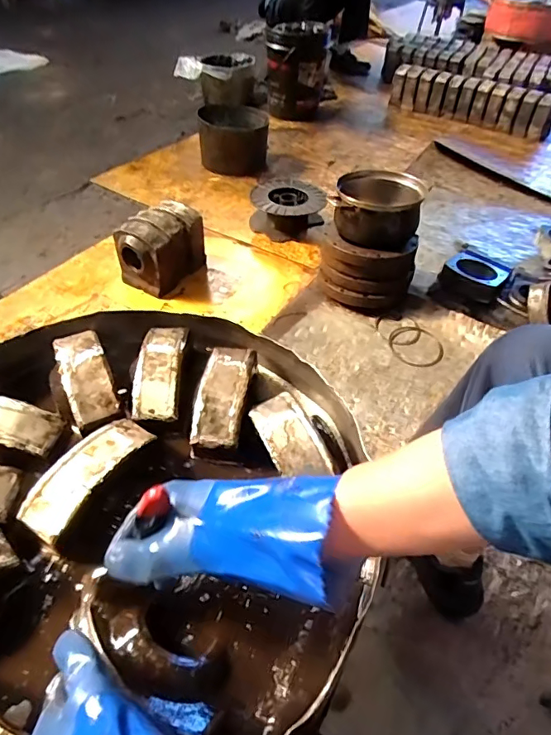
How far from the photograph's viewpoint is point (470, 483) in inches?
11.93

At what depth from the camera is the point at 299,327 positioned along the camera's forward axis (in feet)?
3.933

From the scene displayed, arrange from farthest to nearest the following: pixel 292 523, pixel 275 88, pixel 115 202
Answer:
pixel 275 88 > pixel 115 202 > pixel 292 523

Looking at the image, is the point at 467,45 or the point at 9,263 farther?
the point at 467,45

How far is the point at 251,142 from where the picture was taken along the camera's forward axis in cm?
170.2

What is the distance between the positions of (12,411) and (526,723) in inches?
32.24

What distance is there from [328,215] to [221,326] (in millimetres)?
973

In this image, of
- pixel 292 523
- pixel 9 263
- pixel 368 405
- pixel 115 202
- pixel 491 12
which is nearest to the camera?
pixel 292 523

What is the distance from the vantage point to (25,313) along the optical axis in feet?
4.256

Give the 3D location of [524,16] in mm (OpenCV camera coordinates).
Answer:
(1138, -1608, 2223)

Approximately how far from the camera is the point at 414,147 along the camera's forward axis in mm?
1849

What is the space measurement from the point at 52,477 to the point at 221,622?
0.236 metres

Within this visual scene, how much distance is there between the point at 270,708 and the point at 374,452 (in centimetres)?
60.5

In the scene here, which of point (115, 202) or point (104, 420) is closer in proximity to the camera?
point (104, 420)

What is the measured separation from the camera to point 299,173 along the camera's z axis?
68.52 inches

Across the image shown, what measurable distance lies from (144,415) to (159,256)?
2.485 feet

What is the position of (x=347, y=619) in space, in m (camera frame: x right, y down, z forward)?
(0.074, 0.256, 0.493)

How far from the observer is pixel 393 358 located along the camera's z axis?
45.96 inches

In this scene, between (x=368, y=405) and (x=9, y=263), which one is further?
(x=9, y=263)

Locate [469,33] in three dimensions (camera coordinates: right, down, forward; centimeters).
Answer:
(88.4, -152.1, 221.3)

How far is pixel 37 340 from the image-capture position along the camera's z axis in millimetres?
670

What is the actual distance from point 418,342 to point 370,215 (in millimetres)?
327

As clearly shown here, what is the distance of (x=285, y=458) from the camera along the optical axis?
0.545m
